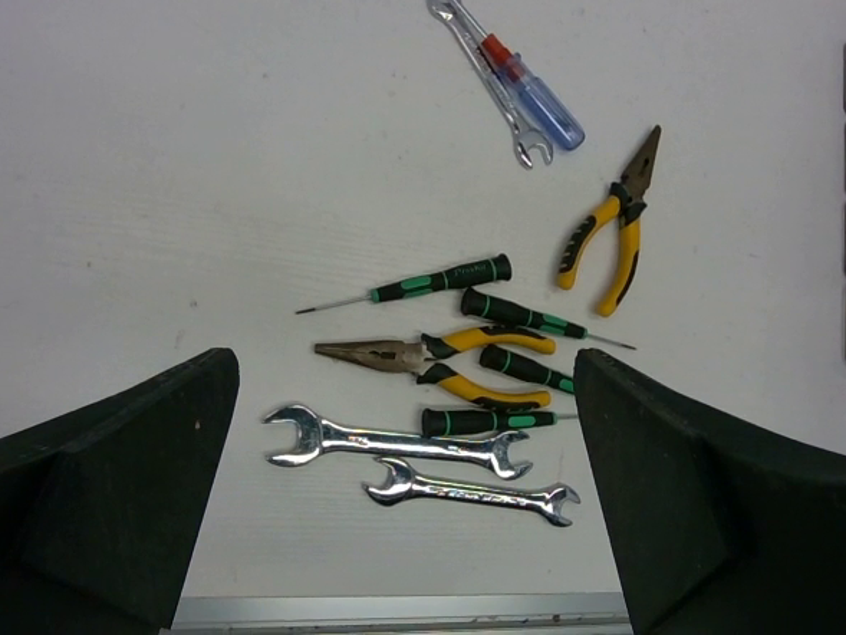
Input: To head to the pliers at pixel (625, 204), should the blue-handled screwdriver at pixel (529, 88) move down or up in the image?
(1) down (2) up
Output: 1
Input: With the gripper held still, toward which side of the image should the silver wrench at pixel (529, 138) be moved to come in line with it?
(1) left (2) right
Output: 1
Input: Would the gripper have to move left to line up with the blue-handled screwdriver at pixel (529, 88)?
(1) No (2) Yes
Output: 1
Input: Horizontally in the image, which side of the gripper is the pliers at pixel (625, 204) on?
(1) left (2) right
Output: 2
